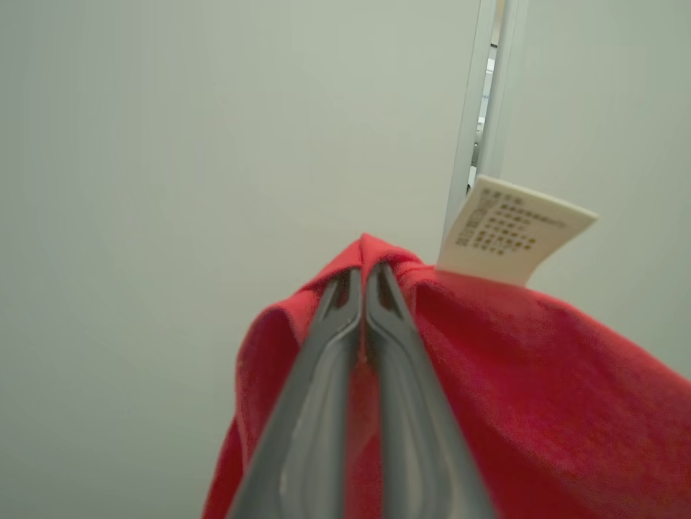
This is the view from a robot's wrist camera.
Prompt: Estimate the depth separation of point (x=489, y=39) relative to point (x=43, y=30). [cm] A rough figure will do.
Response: 12 cm

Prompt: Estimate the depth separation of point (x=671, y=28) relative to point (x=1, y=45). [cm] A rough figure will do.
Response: 16 cm

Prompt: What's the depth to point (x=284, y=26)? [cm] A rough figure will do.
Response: 53 cm

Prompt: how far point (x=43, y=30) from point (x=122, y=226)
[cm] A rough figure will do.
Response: 30 cm

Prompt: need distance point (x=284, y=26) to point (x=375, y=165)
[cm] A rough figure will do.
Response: 26 cm

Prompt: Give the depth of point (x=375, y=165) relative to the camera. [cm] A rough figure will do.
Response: 57 cm

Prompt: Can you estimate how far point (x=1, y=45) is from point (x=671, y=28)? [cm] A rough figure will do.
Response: 113 cm

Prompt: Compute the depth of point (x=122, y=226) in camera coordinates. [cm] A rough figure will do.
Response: 51 cm

